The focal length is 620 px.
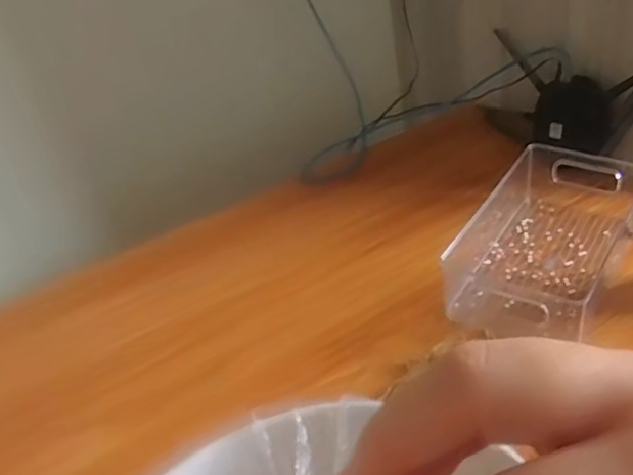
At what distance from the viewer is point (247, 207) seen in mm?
926

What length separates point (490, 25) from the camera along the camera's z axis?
0.918 metres

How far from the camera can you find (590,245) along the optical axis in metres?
0.675

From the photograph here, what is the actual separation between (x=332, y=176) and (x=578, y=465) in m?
0.807

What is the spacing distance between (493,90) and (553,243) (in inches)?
13.55

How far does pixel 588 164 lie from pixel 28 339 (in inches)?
26.55

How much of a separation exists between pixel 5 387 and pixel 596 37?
2.525 feet

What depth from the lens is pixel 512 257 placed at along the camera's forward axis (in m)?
0.686

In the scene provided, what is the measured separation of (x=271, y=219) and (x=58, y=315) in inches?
10.79

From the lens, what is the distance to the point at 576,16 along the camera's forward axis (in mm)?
768

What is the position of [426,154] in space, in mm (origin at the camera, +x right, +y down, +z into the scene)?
(163, -116, 898)

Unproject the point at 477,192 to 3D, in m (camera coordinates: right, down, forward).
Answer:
(0.197, -0.054, 0.743)

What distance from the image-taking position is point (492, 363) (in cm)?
12.1

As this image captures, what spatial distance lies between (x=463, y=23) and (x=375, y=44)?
168 mm

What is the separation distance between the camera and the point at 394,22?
43.17 inches

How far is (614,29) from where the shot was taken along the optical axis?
0.725 meters

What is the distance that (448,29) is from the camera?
1000 millimetres

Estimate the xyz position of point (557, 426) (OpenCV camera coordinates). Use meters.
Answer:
(0.051, 0.040, 0.120)
